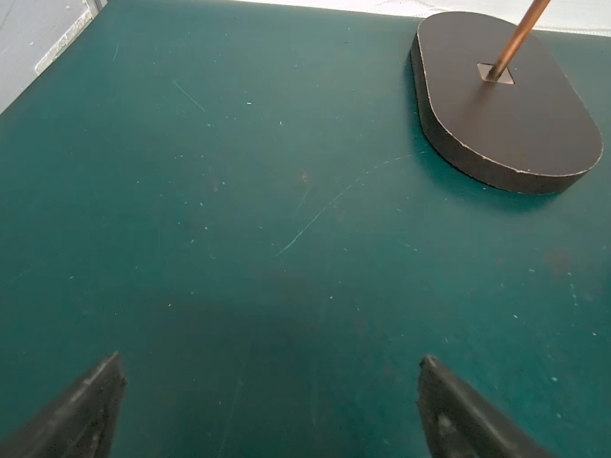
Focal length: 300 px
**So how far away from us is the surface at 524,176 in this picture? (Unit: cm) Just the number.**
21.0

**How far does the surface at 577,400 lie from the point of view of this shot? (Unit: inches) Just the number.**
6.3

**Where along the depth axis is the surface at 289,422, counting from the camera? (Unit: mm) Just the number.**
139

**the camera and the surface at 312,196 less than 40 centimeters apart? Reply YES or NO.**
YES

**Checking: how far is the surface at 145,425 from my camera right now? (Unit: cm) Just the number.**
13.0

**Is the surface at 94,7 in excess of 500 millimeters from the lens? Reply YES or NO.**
NO

